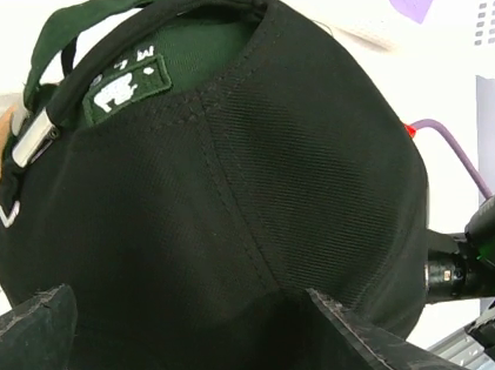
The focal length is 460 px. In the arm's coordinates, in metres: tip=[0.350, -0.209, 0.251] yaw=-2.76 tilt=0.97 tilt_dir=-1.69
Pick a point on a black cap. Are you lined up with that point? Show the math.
Black cap: pixel (223, 167)
Where the gripper would land if lowered straight down: (186, 299)
Offset right in the image ≈ 0.007 m
Offset up in the image ≈ 0.042 m
Image right, in the arm's axes = (cos(yaw), sin(yaw)) = (cos(-2.76), sin(-2.76)) = (-0.928, -0.372)
Image up, in the arm's axes = (-sin(yaw), cos(yaw)) = (0.372, -0.928)
Move = offset right * image right + offset up * image up = 0.007 * (-0.928, -0.372) + 0.042 * (0.372, -0.928) = (0.009, -0.042) m
New position = tip + move = (0.350, -0.209) + (0.009, -0.042) = (0.359, -0.251) m
Distance to move = sqrt(0.009^2 + (-0.042)^2) = 0.043 m
Lined up (within 0.02 m)? 0.043 >= 0.02, so no
